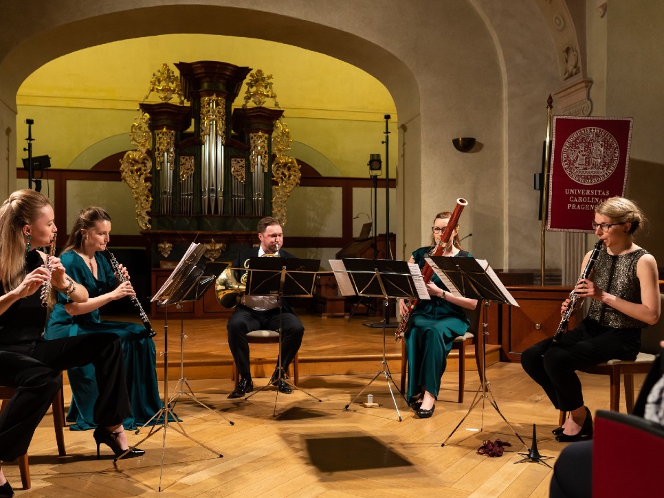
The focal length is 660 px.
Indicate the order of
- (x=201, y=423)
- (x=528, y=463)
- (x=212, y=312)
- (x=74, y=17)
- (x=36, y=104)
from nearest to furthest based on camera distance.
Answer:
(x=528, y=463), (x=201, y=423), (x=74, y=17), (x=212, y=312), (x=36, y=104)

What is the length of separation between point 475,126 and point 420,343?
10.6 ft

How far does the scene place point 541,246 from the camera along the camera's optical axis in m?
5.98

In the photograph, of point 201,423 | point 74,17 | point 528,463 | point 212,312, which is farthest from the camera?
point 212,312

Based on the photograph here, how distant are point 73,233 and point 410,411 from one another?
2.21 meters

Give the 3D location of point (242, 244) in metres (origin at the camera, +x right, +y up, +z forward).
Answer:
(-1.20, 0.05, 8.78)

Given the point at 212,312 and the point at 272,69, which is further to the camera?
the point at 272,69

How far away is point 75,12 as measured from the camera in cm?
586

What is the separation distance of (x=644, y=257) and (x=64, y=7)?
5.18 metres

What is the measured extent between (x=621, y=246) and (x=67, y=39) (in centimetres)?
533

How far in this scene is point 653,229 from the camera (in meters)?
5.88

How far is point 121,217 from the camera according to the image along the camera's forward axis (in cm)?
1011

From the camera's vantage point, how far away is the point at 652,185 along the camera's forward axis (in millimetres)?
5913

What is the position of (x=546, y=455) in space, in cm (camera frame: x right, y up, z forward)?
(102, -98, 314)

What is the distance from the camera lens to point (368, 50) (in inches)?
262

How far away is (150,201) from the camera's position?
859cm

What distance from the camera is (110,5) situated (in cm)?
593

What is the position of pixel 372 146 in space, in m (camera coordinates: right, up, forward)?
(0.68, 1.74, 11.29)

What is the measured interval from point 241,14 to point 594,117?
131 inches

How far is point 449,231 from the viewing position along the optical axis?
12.9 ft

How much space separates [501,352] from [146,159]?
209 inches

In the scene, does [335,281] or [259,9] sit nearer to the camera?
[259,9]

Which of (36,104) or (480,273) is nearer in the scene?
(480,273)
